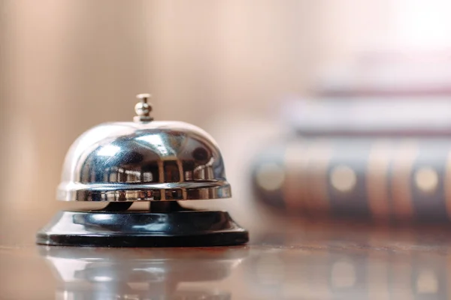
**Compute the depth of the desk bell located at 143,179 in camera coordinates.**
491 millimeters.

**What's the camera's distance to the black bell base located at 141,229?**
488 millimeters.

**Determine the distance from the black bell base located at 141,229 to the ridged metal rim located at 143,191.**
15 millimeters.

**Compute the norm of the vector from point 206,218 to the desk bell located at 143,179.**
31 millimeters.

